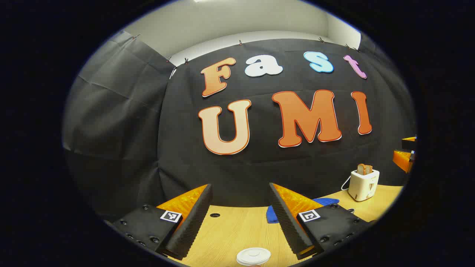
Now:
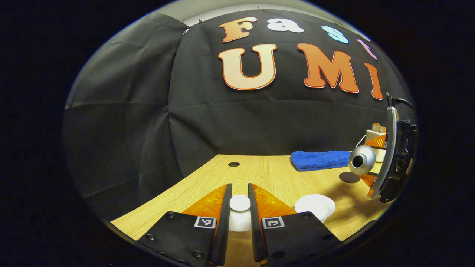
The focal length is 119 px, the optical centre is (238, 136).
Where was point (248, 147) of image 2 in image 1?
[229, 202]
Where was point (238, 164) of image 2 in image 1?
[218, 215]
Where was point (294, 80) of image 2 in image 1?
[268, 142]
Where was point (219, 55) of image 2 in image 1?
[199, 113]
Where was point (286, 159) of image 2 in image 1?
[263, 211]
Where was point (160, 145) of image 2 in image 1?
[152, 195]
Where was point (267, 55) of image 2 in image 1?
[241, 115]
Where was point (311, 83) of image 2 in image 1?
[286, 143]
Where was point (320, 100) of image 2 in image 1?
[297, 158]
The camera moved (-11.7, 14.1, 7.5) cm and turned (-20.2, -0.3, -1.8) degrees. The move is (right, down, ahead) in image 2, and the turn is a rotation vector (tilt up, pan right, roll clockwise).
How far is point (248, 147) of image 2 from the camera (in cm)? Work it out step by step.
Same point in image 1: (229, 202)
Lens distortion: too large to triangulate
Depth by eye ≈ 66.5 cm
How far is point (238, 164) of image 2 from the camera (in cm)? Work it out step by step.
Same point in image 1: (218, 215)
Lens distortion: too large to triangulate
Depth by eye ≈ 57.1 cm
